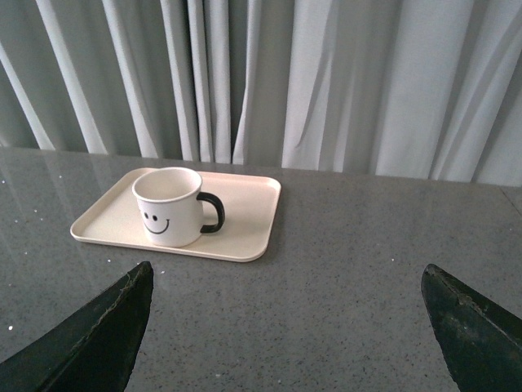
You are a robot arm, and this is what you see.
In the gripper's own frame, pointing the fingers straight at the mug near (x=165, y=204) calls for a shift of 13 cm to the left and 15 cm down.
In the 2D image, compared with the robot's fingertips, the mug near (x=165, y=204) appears higher.
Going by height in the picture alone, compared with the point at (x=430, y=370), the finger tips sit higher.
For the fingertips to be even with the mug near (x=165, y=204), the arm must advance 29 cm.
